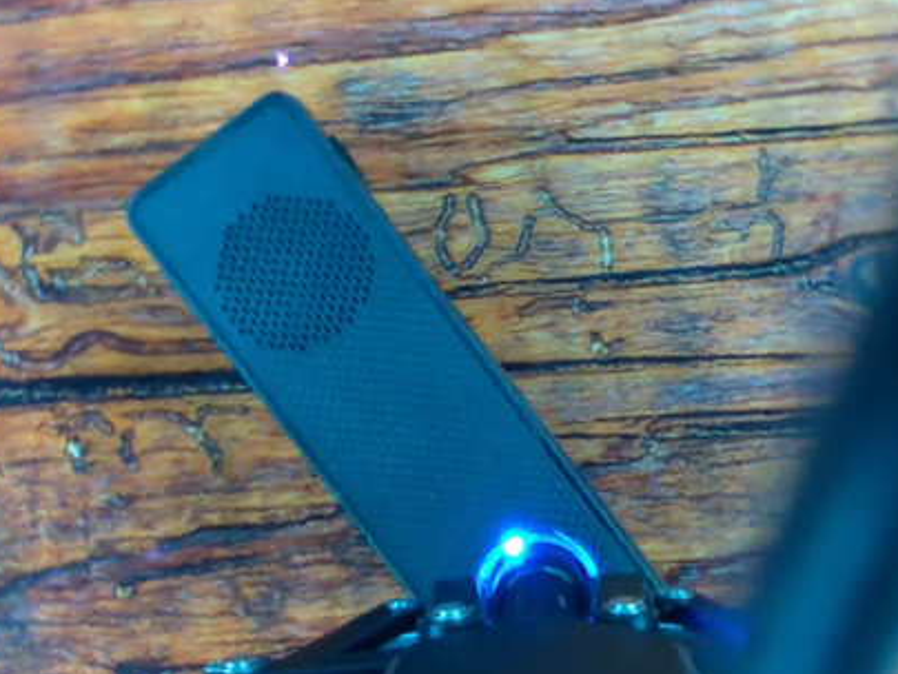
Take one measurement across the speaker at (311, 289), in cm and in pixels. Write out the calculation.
Real size ~ 14.0 cm
Edge pixels: (204, 144), (498, 543)
Size in the image = sqrt((498 - 204)**2 + (543 - 144)**2) = 496 px
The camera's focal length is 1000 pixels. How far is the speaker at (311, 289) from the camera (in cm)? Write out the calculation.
Distance = focal length * real size / size in the image = 1000 * 14.0 / 496 = 28.2 cm
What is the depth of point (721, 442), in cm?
33.8
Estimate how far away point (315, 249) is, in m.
0.28
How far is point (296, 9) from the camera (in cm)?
33.8
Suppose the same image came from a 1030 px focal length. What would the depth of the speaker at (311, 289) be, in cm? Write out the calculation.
Distance = focal length * real size / size in the image = 1030 * 14.0 / 496 = 29.1 cm
